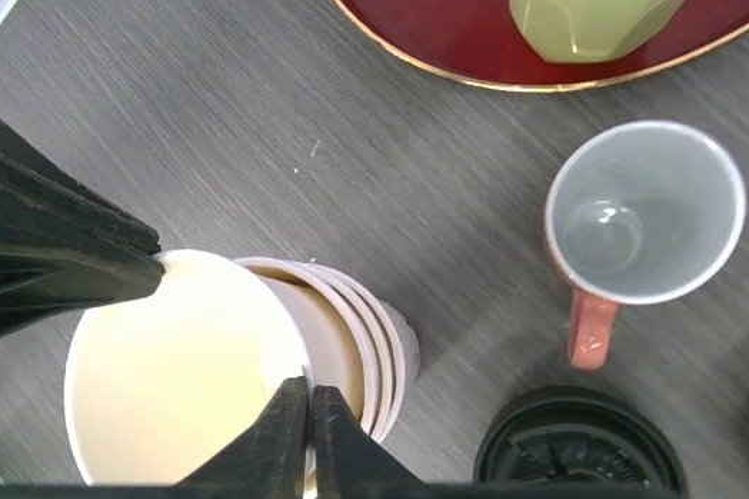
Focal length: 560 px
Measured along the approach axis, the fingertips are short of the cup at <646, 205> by 5.4 inches.
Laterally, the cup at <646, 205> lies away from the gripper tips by 6.3 inches right.
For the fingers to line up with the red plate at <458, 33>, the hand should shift 3.1 inches right.
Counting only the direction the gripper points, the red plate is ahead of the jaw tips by 9.4 inches.
